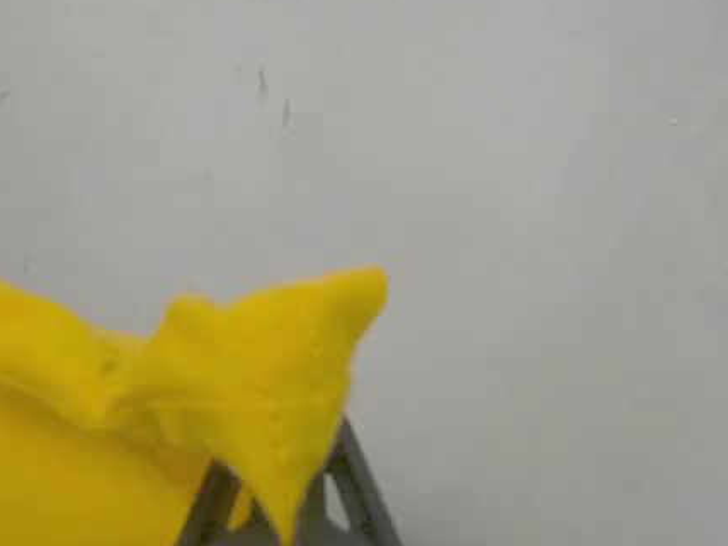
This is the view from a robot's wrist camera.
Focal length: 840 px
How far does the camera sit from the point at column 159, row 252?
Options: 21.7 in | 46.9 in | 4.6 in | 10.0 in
21.7 in
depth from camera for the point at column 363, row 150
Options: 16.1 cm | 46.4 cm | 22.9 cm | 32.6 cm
46.4 cm
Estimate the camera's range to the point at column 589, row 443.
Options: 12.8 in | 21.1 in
21.1 in
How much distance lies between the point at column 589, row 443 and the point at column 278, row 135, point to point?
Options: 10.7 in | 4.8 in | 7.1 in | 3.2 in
10.7 in
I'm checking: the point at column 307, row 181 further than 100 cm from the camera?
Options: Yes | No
No
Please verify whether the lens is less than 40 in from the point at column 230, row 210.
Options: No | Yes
Yes
